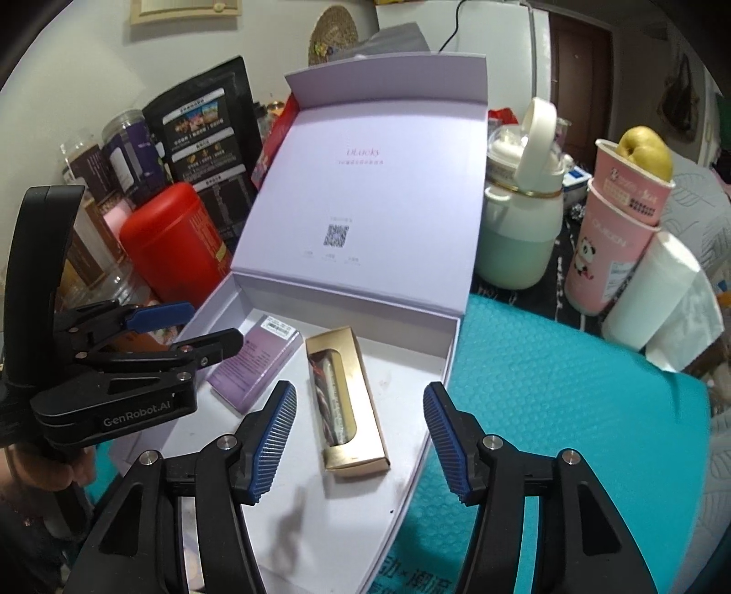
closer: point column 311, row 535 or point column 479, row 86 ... Point column 311, row 535
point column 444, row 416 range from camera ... 9.2 cm
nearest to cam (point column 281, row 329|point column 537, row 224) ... Point column 537, row 224
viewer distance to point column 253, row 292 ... 27.2 cm
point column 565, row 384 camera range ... 18.7 cm
